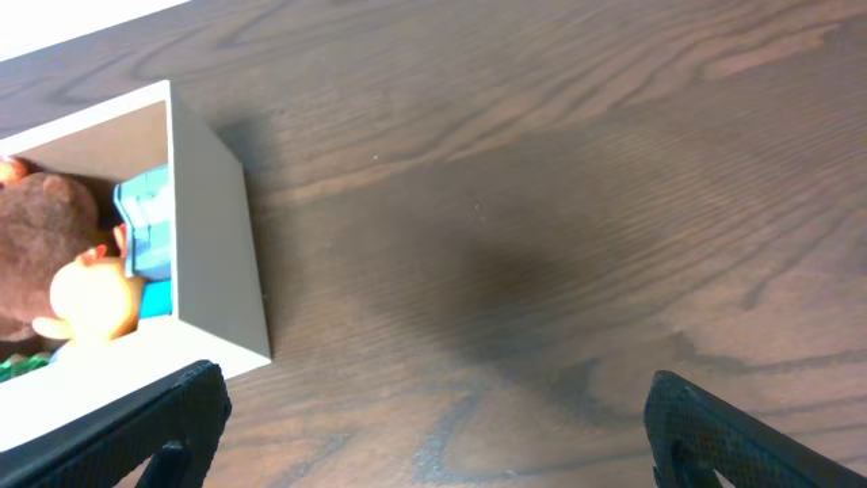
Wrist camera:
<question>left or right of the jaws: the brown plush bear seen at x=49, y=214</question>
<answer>left</answer>
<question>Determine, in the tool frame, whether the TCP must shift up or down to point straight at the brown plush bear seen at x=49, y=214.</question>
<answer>down</answer>
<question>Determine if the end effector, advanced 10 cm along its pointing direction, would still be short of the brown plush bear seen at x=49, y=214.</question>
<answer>yes</answer>
